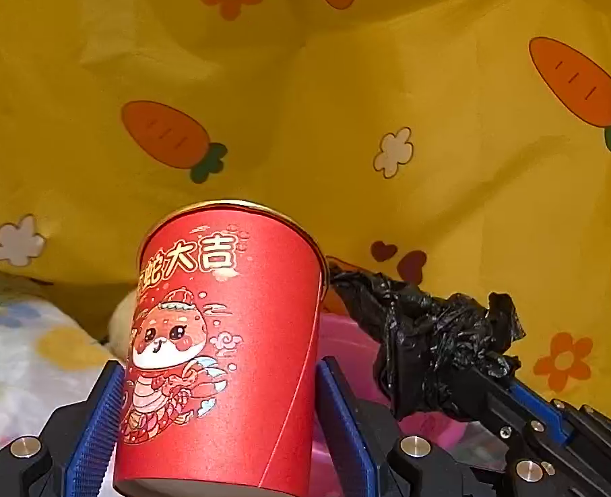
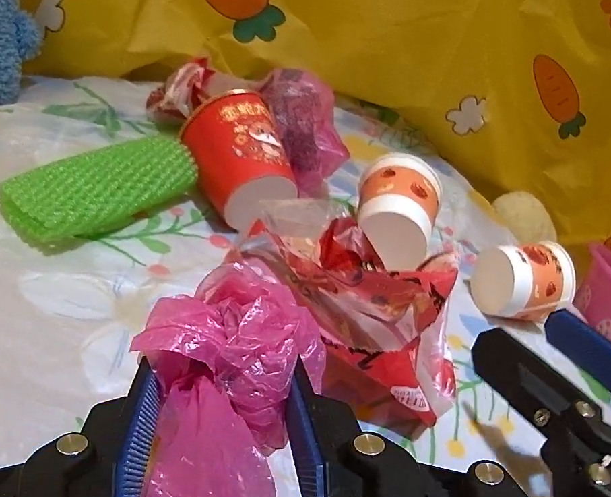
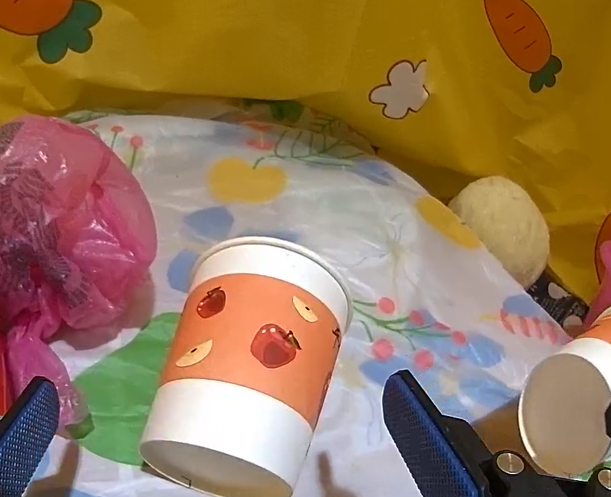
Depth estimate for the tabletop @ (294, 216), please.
29.8 cm

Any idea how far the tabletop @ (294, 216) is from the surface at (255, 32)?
14.7 cm

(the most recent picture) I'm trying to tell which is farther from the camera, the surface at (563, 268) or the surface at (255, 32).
the surface at (563, 268)

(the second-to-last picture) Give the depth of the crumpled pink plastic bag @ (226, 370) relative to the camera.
10.3 cm

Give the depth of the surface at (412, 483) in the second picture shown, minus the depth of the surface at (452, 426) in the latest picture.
-2.2 cm

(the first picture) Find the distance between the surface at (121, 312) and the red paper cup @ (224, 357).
41.9 cm

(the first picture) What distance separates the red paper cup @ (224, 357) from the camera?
9.5 cm

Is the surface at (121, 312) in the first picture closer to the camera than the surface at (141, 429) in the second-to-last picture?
no

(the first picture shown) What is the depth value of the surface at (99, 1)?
38.5 cm

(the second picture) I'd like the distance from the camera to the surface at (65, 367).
13.9 cm

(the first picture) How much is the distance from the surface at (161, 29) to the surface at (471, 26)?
39.6 cm

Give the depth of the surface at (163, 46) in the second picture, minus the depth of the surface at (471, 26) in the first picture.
-6.7 cm

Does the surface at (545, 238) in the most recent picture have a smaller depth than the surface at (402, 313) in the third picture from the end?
no

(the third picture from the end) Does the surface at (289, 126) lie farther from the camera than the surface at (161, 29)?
yes

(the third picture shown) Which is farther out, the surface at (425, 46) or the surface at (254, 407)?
the surface at (425, 46)

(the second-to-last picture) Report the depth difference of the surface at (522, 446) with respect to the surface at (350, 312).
3.8 cm

